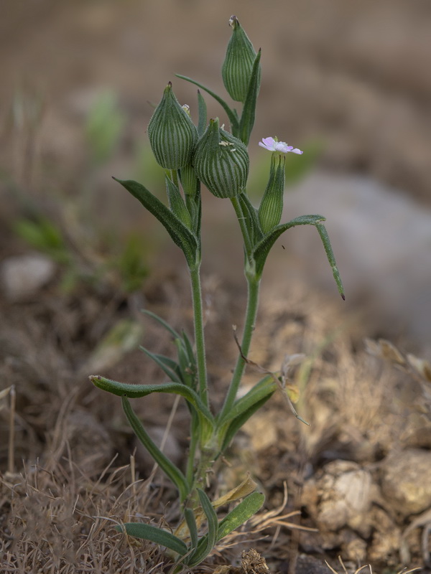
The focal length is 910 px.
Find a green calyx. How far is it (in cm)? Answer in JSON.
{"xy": [238, 62], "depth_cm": 16.9}
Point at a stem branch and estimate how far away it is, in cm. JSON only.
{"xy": [200, 333], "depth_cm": 17.1}
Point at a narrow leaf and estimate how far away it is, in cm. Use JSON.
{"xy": [156, 451], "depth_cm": 17.7}
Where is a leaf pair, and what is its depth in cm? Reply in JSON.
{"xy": [205, 540], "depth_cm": 16.7}
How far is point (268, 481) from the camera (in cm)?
21.0
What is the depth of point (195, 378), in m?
0.178
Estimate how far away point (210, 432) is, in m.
0.179
